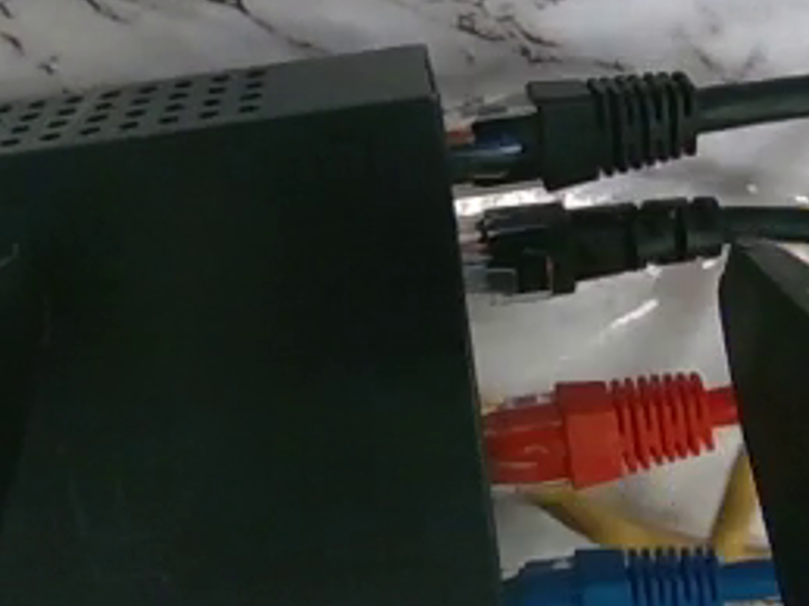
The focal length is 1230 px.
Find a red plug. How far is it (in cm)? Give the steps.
Location: (582, 435)
Endpoints: (597, 383), (624, 473)
Size in the image = sqrt((624 - 597)**2 + (473 - 383)**2) = 94 px
Physical size ~ 1.4 cm
Distance from the camera = focal length * physical size / size in the image = 1230 * 1.4 / 94 = 18.3 cm
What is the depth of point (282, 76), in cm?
16.5
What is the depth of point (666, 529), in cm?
22.4
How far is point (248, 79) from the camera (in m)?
0.166
